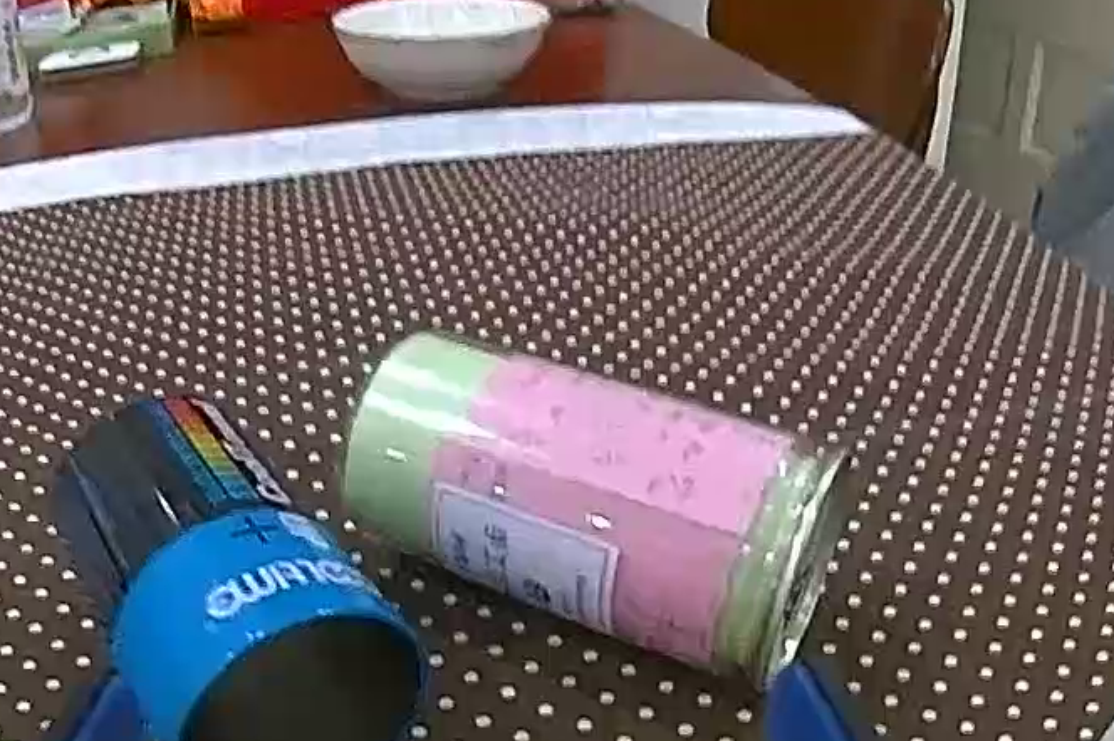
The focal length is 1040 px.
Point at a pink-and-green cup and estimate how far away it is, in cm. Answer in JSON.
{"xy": [594, 505], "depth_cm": 25.8}
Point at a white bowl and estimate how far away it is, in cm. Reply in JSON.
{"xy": [438, 44], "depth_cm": 71.9}
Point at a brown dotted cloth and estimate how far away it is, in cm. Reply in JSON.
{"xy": [611, 279], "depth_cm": 48.6}
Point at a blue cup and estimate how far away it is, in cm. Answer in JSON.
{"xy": [259, 614], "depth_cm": 21.7}
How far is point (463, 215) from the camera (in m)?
0.56
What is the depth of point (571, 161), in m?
0.63
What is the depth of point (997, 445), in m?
0.36
